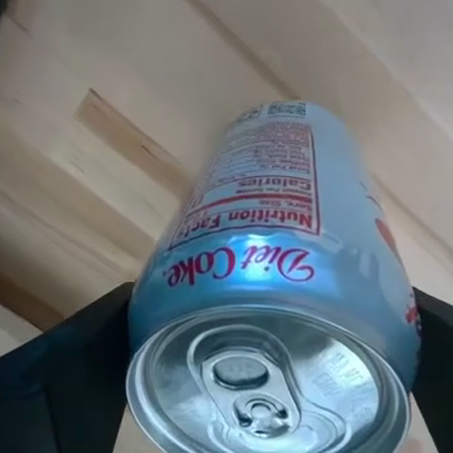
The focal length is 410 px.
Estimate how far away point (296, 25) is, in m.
0.153
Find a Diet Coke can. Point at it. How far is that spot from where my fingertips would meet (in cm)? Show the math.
Where the fingertips would meet: at (266, 301), depth ≈ 11.0 cm
Diet Coke can: at (282, 302), depth ≈ 7.3 cm
Forward = object depth - fingertip depth = 7.3 - 11.0 = -3.7 cm
Right of the fingertips ≈ -0.1 cm
Down from the fingertips ≈ -0.6 cm
Distance = √(forward² + right² + down²) = √((-3.7)² + (-0.1)² + (-0.6)²) = 3.7 cm
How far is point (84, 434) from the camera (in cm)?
7.0
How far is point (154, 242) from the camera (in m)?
0.213
